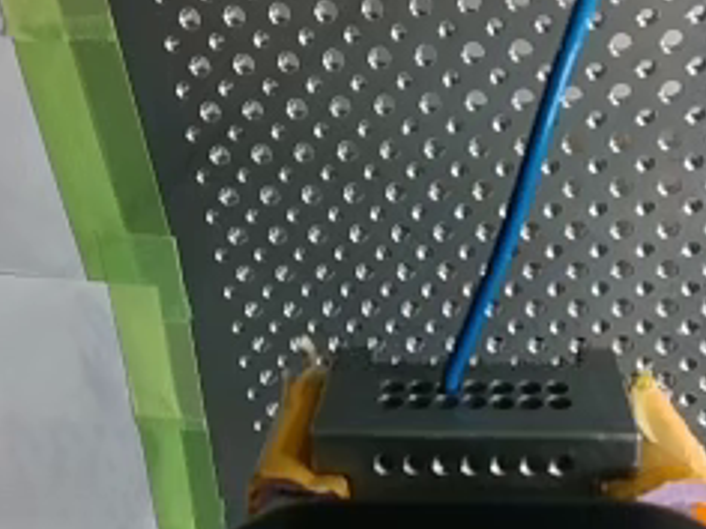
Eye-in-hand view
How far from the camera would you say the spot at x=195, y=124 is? Maybe 16.4 inches.
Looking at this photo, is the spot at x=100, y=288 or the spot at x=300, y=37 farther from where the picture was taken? The spot at x=100, y=288 lies farther out.
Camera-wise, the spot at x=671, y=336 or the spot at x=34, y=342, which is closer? the spot at x=671, y=336
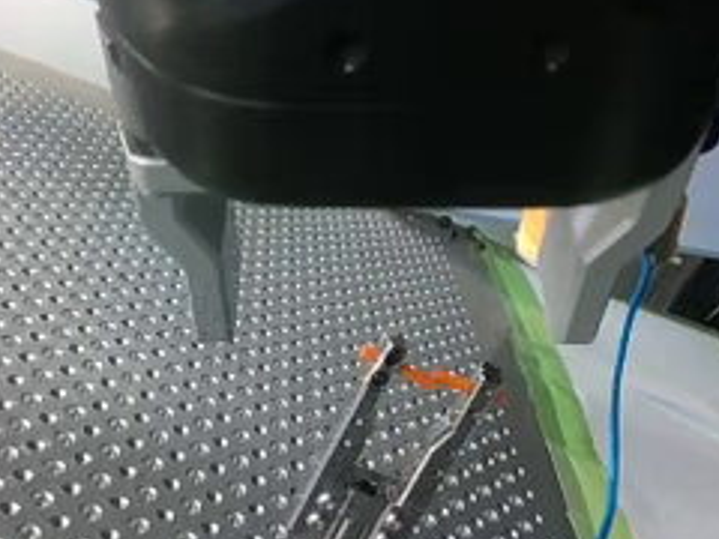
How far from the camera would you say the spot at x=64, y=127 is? Maybe 27.8 inches.
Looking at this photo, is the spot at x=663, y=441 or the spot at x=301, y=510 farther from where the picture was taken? The spot at x=663, y=441 lies farther out.
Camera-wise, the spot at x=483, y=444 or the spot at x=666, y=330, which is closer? the spot at x=483, y=444
